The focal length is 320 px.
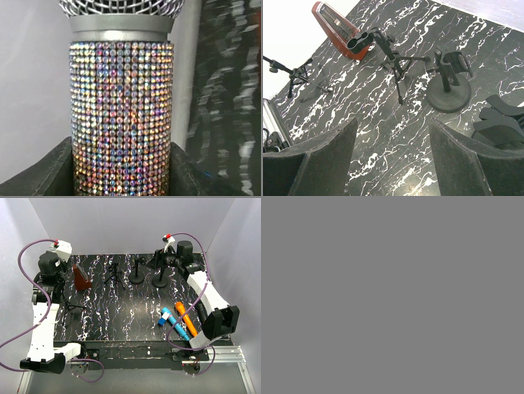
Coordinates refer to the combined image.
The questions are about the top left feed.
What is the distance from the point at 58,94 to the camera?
1.375 ft

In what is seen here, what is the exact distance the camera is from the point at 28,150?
0.378 m

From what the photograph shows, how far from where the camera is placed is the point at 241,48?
56.5 cm

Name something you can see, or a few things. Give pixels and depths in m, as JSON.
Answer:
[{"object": "sparkly microphone", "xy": [120, 98], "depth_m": 0.102}]

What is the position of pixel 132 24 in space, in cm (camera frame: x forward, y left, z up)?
(10.0, -0.1, 2.3)

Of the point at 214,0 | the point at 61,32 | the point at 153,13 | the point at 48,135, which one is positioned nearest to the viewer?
the point at 153,13

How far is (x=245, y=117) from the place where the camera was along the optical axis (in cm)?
52.1

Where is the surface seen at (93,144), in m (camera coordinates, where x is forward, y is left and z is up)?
(0.106, 0.012, -0.015)

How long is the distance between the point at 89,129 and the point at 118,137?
0.010 metres

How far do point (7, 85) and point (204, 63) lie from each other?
1.216 ft

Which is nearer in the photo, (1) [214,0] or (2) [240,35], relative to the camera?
(2) [240,35]

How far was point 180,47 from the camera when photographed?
25.28 inches

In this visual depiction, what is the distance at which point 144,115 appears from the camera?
10.5 centimetres

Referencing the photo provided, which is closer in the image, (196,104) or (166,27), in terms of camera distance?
(166,27)

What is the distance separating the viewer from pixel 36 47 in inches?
15.50

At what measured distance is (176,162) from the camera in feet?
0.379

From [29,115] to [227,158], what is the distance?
1.053 feet

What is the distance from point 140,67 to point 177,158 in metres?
0.039
